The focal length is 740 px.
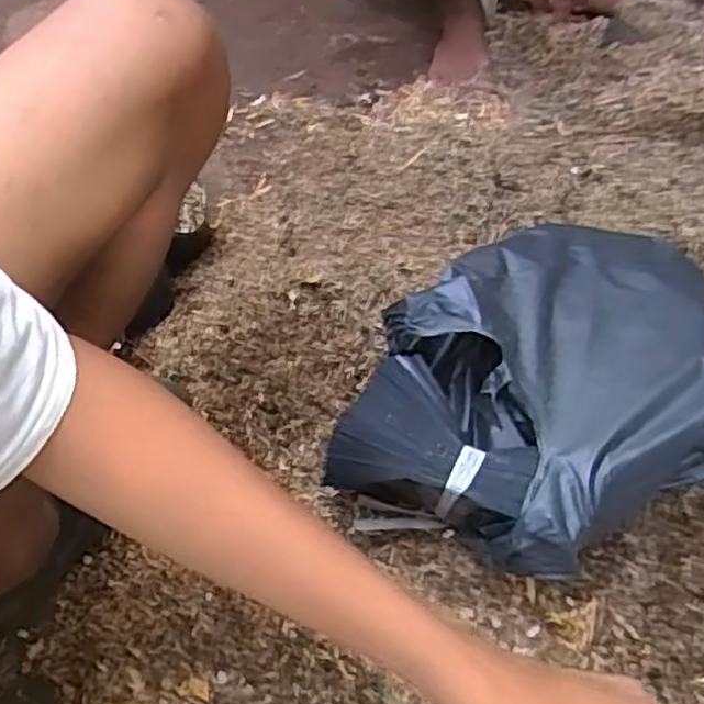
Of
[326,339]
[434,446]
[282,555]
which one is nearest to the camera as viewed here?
[282,555]

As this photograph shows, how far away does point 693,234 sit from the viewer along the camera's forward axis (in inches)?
25.39

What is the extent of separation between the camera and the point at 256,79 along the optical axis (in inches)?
44.35

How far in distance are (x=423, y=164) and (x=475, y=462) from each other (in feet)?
1.180

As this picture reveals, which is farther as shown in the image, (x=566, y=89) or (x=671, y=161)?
(x=566, y=89)

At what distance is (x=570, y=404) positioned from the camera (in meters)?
0.478

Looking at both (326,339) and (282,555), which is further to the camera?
(326,339)

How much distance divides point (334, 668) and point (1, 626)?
0.956 ft

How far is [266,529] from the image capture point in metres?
0.337

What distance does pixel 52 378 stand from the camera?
1.011 ft

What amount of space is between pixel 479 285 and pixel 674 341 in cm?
12.2

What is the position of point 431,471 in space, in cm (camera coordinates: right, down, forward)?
(4.5, 7.1, 47.3)

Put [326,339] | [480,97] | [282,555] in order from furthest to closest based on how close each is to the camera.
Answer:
[480,97] → [326,339] → [282,555]

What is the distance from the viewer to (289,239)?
2.388 feet

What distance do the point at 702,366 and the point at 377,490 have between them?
0.218 metres

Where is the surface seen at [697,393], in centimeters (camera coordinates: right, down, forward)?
(20.2, 2.1, 47.7)

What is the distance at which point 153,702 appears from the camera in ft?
1.665

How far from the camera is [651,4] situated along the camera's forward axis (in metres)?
1.019

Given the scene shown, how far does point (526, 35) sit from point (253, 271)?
2.466ft

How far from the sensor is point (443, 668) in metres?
0.337

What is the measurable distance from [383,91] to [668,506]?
77.6 centimetres

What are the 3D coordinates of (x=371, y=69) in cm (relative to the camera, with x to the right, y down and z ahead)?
(3.0, -46.2, 116.7)

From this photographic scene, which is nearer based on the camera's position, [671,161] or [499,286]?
[499,286]
